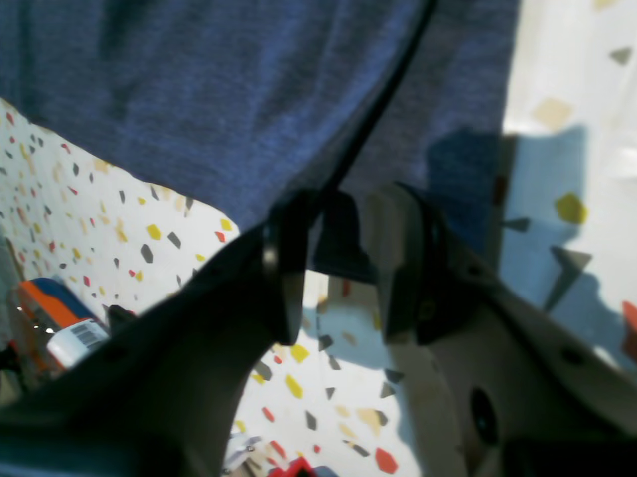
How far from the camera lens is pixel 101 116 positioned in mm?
232

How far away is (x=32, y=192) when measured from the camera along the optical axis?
13.99 inches

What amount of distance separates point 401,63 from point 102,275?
298 mm

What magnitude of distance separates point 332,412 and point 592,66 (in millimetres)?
178

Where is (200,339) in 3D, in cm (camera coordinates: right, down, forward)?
(-2.3, 2.0, 7.3)

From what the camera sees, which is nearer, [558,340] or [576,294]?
[558,340]

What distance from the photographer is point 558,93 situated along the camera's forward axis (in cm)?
8.9

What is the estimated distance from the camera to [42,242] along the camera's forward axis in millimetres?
381

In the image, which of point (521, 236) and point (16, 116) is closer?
point (521, 236)

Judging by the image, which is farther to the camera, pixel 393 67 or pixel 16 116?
pixel 16 116

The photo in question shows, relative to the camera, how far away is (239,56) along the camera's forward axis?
151mm

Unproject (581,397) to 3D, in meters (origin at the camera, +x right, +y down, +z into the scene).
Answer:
(0.038, 0.023, 0.049)

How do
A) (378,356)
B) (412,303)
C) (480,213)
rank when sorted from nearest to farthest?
(412,303), (480,213), (378,356)

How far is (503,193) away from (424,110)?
0.036 m

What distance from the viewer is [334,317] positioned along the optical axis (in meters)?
0.164

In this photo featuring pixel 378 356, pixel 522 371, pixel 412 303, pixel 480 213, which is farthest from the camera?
pixel 378 356

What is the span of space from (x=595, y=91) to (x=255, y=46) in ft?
0.386

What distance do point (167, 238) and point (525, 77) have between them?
0.208 m

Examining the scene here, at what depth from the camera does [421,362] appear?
5.54 inches

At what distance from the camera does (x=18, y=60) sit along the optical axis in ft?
0.932

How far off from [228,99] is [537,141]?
0.125 metres

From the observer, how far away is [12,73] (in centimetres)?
30.0

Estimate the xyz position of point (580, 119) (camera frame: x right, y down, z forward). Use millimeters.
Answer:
(69, -31, 88)
